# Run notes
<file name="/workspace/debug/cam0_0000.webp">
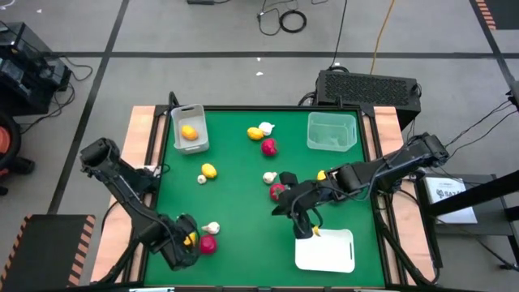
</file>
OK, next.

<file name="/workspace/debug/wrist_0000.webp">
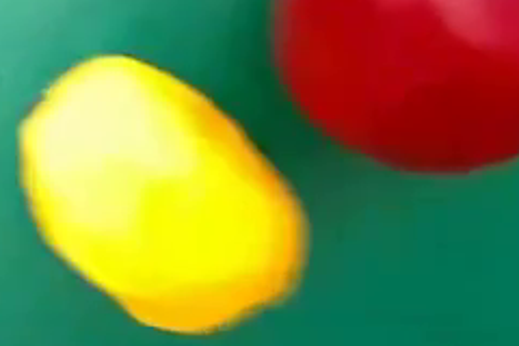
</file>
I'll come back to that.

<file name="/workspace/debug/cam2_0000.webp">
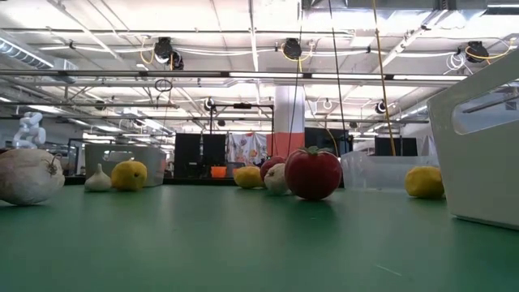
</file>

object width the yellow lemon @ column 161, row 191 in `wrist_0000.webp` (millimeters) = 48
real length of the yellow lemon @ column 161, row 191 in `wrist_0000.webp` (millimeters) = 70
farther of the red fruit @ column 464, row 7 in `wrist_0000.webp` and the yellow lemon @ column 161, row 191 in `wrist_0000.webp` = yellow lemon
